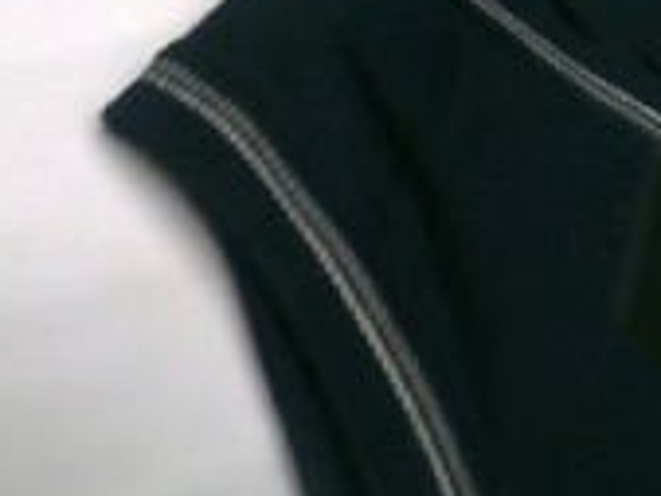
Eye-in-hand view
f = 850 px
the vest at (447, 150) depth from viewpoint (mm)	221
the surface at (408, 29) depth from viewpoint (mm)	245
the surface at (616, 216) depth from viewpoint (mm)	228
